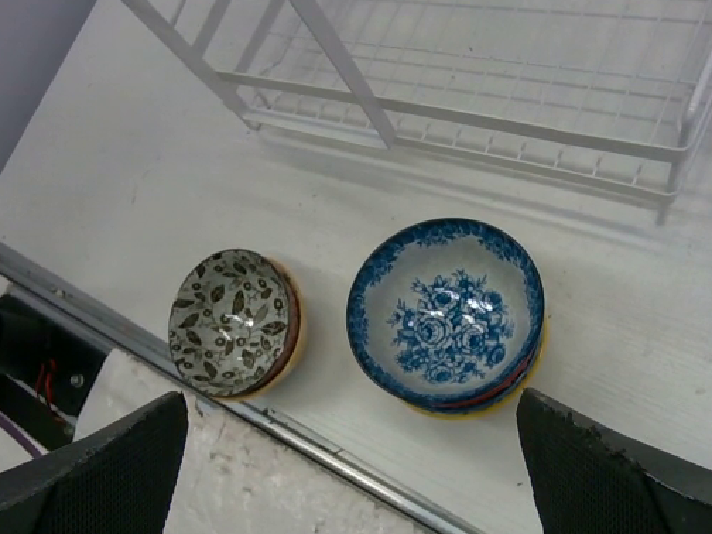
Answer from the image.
The approach depth from the fingertips to the blue floral bowl seen at x=445, y=305 is about 159 mm.
With respect to the fingers, the blue floral bowl seen at x=445, y=305 is located on the right.
From the end effector fingertips to the dish rack seen at x=579, y=76 it is 401 mm.
